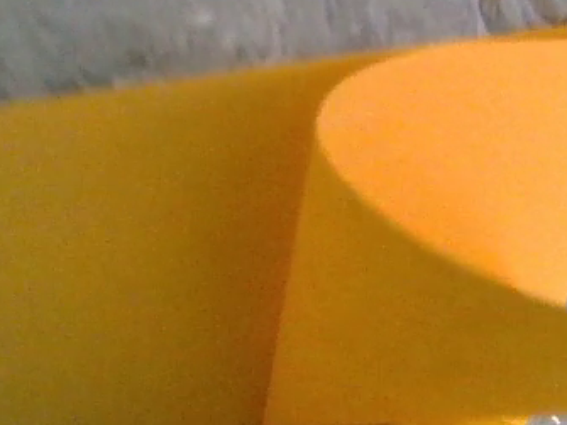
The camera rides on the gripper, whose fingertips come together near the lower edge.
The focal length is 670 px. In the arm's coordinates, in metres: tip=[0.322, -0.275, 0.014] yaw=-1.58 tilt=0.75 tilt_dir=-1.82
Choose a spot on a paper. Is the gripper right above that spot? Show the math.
Paper: at (88, 259)
Going straight down, the gripper lands at: (369, 411)
Gap right in the image ≈ -0.027 m
Gap up in the image ≈ 0.043 m
Image right, in the arm's axes = (cos(yaw), sin(yaw)) = (cos(-1.58), sin(-1.58)) = (-0.009, -1.000)
Image up, in the arm's axes = (-sin(yaw), cos(yaw)) = (1.000, -0.009)
Move = gap right * image right + gap up * image up = -0.027 * (-0.009, -1.000) + 0.043 * (1.000, -0.009) = (0.043, 0.027) m
Goal = tip + move = (0.322, -0.275) + (0.043, 0.027) = (0.365, -0.248) m
Length of the move = sqrt(0.043^2 + 0.027^2) = 0.051 m
Lined up (within 0.02 m)? 0.051 >= 0.02, so no
